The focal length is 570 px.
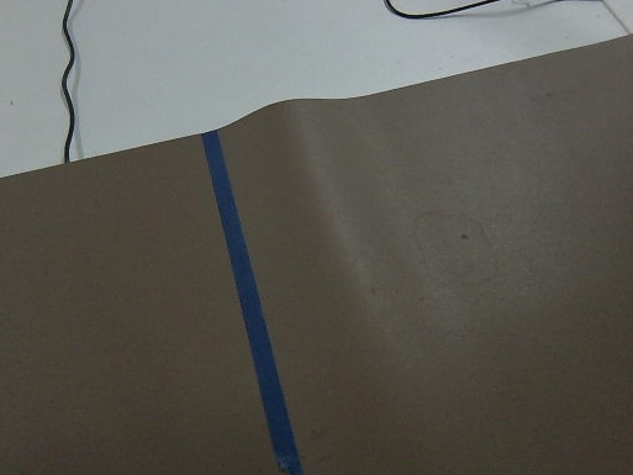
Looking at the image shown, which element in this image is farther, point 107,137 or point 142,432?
point 107,137

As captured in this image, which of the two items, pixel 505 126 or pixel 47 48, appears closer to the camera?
pixel 505 126

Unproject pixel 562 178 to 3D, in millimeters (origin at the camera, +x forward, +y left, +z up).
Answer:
(330, -143, 35)

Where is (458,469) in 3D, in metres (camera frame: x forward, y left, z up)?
(0.252, -0.063, -0.102)

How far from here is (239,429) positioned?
0.266 metres

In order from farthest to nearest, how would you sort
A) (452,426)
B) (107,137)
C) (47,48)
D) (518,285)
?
(47,48), (107,137), (518,285), (452,426)

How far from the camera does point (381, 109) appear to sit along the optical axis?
362 millimetres

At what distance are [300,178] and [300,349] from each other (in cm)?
10.4

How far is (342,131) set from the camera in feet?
1.159

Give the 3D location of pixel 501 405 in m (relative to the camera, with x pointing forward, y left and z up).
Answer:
(0.265, -0.086, -0.078)

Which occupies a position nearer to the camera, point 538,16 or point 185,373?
point 185,373

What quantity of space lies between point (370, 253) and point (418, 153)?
0.076 m

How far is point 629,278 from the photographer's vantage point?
0.296m

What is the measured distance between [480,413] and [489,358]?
28mm

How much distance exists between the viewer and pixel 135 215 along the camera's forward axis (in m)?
0.329

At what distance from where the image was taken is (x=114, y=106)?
517mm

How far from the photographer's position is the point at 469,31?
55.4 centimetres

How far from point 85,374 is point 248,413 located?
0.271 feet

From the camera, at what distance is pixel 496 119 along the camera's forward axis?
0.355 m

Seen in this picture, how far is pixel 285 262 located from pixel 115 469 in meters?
0.126

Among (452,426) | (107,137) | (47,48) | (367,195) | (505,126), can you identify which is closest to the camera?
(452,426)

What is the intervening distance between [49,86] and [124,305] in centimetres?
32.2

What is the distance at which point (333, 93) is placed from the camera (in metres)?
0.518
